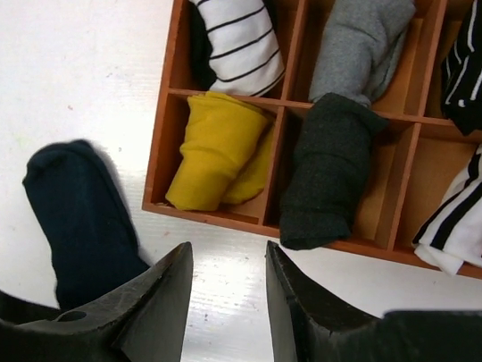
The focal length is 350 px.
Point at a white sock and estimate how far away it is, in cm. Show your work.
Location: (245, 61)
Edge pixels: (213, 48), (274, 33)
Apparent span = √((274 - 213)² + (48 - 33)²) = 63 px
True span ≈ 4.5 cm
Depth = focal length · true span / apparent span = 350 · 4.5 / 63 = 25.0 cm
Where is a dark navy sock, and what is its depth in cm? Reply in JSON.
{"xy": [75, 199], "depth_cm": 30.8}
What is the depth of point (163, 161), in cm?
25.7
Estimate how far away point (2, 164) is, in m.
0.341
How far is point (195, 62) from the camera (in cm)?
26.4
